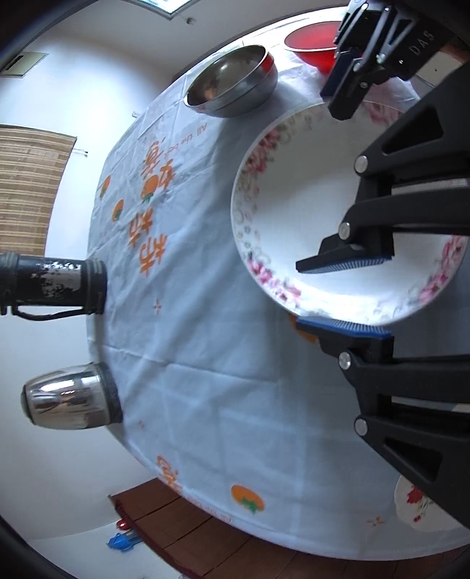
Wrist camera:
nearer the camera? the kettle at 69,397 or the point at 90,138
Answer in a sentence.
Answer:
Comparing the kettle at 69,397 and the point at 90,138, the smaller distance from the camera belongs to the kettle at 69,397.
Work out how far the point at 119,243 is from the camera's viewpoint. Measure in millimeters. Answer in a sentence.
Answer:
From the viewpoint of this photo, the point at 119,243 is 387 millimetres away.
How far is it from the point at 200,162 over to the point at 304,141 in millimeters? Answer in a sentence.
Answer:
Going straight from the point at 200,162 to the point at 304,141 covers 160 millimetres.
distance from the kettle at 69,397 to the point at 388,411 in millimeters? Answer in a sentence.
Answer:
The distance of the kettle at 69,397 from the point at 388,411 is about 531 millimetres.
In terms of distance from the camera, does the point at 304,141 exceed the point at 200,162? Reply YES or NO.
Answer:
NO.
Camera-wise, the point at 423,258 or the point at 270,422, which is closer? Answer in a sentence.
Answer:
Comparing the point at 423,258 with the point at 270,422, the nearer to the camera is the point at 423,258.
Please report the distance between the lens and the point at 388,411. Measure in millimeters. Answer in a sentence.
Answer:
The estimated depth of the point at 388,411 from the camera is 61 millimetres.
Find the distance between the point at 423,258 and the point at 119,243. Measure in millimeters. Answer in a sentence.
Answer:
The Euclidean distance from the point at 423,258 to the point at 119,243 measures 475 millimetres.
